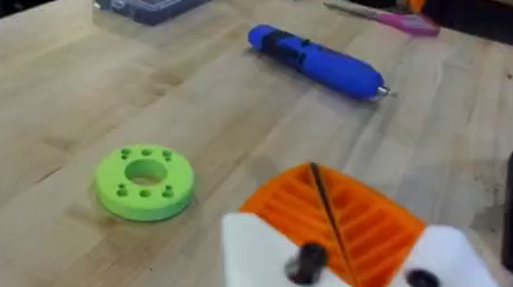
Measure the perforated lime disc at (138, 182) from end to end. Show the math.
Physical size ≈ 8.6 cm
Endpoints: (95, 182), (193, 182)
Size in pixels = 193 - 95 = 98 px
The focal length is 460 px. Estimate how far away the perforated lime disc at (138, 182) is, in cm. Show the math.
Depth = focal length * physical size / size in pixels = 460 * 8.6 / 98 = 40.4 cm
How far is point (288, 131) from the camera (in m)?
0.527
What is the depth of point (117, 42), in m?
0.672
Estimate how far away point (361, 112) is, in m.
0.579
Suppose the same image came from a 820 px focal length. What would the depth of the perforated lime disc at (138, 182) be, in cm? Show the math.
Depth = focal length * physical size / size in pixels = 820 * 8.6 / 98 = 72.0 cm
